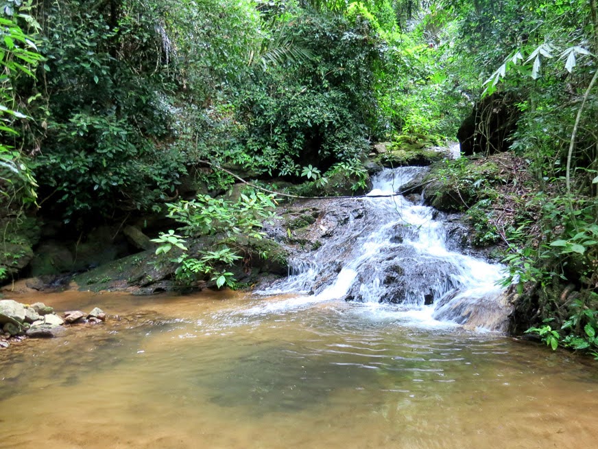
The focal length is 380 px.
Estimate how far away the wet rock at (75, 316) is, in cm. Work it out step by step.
Opposite edges: (62, 318), (86, 314)
Real span ≈ 30.3 cm
Apparent span = sqrt((86 - 62)^2 + (318 - 314)^2) = 24 px
Depth = focal length * real span / apparent span = 380 * 30.3 / 24 = 479.8 cm
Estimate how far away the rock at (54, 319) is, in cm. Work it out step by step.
Opposite edges: (43, 316), (64, 322)
Real span ≈ 25.6 cm
Apparent span = sqrt((64 - 43)^2 + (322 - 316)^2) = 22 px
Depth = focal length * real span / apparent span = 380 * 25.6 / 22 = 442.2 cm
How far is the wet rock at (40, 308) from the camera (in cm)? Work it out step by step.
Opposite edges: (31, 304), (52, 313)
Real span ≈ 28.3 cm
Apparent span = sqrt((52 - 31)^2 + (313 - 304)^2) = 23 px
Depth = focal length * real span / apparent span = 380 * 28.3 / 23 = 467.6 cm
